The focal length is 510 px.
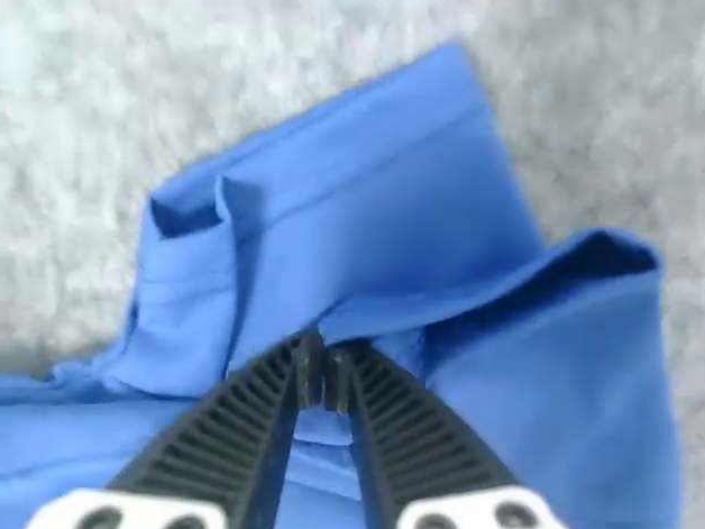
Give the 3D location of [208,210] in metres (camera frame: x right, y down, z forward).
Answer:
(-0.038, -0.014, 0.134)

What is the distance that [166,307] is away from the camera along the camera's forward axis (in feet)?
0.43

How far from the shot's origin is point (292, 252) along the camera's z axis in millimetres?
137

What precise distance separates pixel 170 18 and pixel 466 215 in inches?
3.62

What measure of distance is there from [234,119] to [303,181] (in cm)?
2.5

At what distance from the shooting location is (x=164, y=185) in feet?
0.45

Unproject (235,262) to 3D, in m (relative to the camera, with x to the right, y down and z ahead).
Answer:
(-0.030, -0.001, 0.130)

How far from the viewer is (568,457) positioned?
0.14 metres

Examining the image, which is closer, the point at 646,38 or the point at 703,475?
the point at 646,38

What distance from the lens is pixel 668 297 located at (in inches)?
5.74

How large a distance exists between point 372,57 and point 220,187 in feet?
0.17

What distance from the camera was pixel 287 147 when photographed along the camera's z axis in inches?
5.31

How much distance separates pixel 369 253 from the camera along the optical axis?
0.14 metres

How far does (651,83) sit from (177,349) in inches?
5.55

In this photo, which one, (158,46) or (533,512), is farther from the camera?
(158,46)

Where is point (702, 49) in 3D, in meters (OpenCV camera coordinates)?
(0.089, -0.055, 0.130)

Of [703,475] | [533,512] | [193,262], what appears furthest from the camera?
[703,475]

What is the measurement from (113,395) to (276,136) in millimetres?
84

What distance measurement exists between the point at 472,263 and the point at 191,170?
0.258ft

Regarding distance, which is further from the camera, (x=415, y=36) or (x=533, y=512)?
(x=415, y=36)

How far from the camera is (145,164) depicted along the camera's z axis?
0.14 meters

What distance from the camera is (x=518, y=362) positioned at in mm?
132

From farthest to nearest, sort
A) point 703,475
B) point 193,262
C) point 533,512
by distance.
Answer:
point 703,475 → point 193,262 → point 533,512
